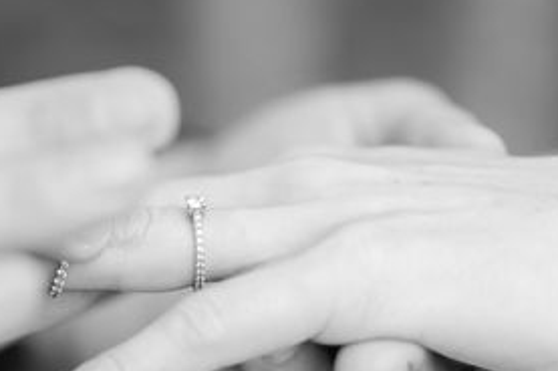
The longest measurement of the beaded band ring at 198,238 is around 20 millimeters.
